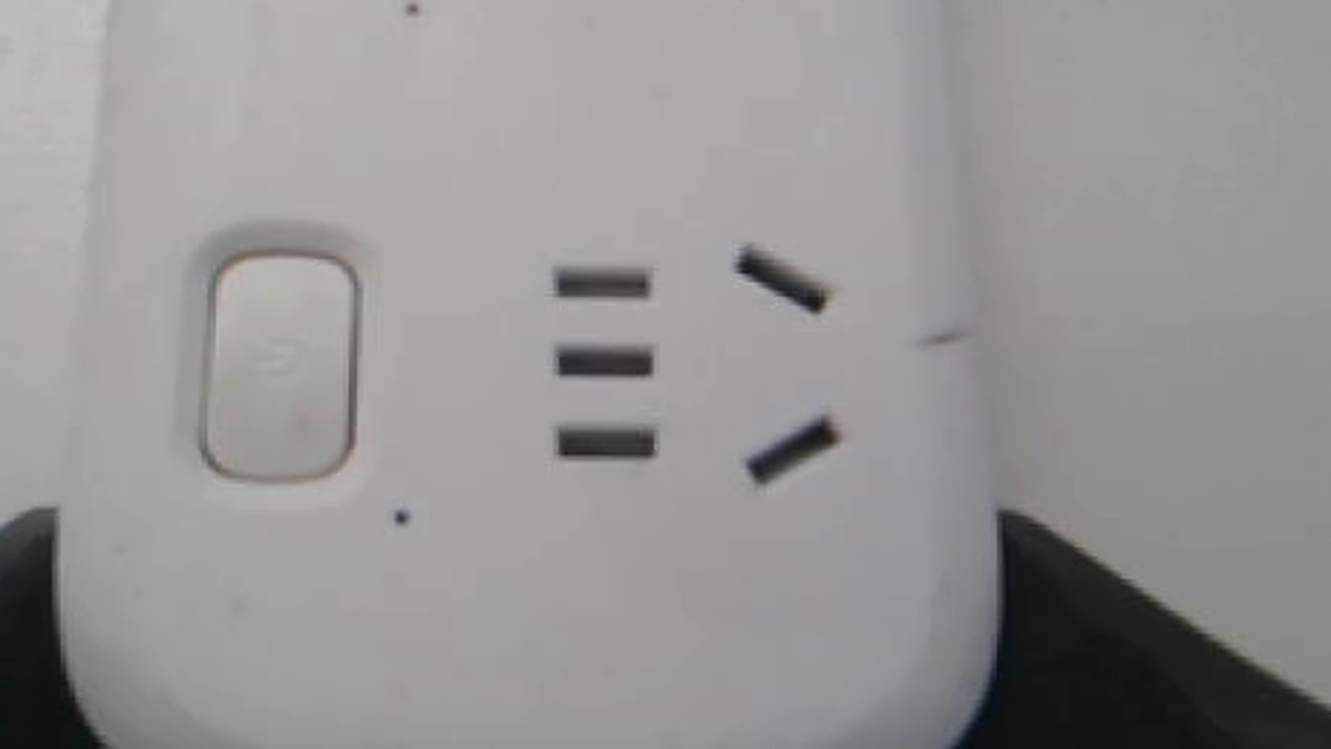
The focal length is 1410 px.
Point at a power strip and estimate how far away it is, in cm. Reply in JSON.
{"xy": [531, 430], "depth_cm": 10.6}
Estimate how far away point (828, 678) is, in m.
0.100
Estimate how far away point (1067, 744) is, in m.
0.080
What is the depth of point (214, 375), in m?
0.107
